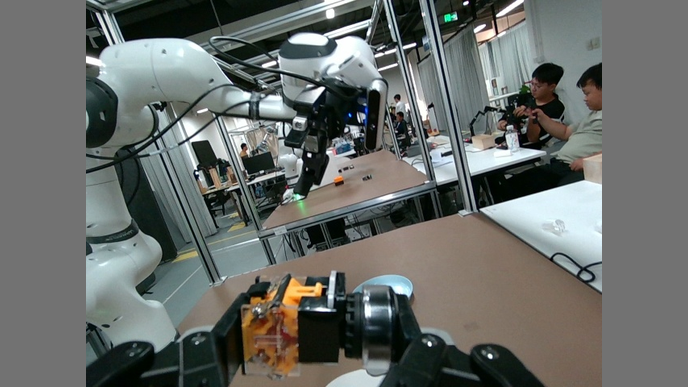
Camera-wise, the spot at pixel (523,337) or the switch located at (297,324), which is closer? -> Looking at the spot at pixel (523,337) and the switch located at (297,324), what sits nearer the lens is the switch located at (297,324).
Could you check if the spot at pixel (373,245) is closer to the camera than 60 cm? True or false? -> False.
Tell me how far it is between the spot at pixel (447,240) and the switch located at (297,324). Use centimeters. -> Measured point to point, the spot at pixel (447,240) and the switch located at (297,324) are 109.1 cm apart.
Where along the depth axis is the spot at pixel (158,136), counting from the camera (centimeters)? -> The range from the camera to the spot at pixel (158,136) is 56.3 cm.
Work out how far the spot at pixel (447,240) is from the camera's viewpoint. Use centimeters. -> The camera is separated from the spot at pixel (447,240) by 113.8 cm.
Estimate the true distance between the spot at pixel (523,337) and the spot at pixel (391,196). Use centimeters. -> From the spot at pixel (523,337) to the spot at pixel (391,196) it is 142.8 cm.
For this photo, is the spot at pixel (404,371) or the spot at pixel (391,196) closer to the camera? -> Comparing how far the spot at pixel (404,371) and the spot at pixel (391,196) are from the camera, the nearer is the spot at pixel (404,371).
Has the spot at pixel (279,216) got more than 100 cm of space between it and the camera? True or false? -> True.
